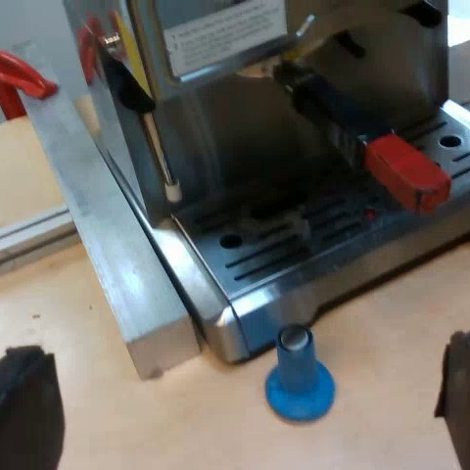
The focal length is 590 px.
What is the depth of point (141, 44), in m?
0.300
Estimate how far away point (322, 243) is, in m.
0.467
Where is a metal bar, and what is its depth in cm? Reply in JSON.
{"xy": [103, 245], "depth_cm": 50.6}
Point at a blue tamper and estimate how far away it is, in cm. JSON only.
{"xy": [301, 377], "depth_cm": 40.1}
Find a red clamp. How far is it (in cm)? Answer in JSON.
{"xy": [15, 78], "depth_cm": 70.9}
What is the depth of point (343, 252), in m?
0.461
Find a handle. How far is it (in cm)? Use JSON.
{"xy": [333, 108], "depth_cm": 34.5}
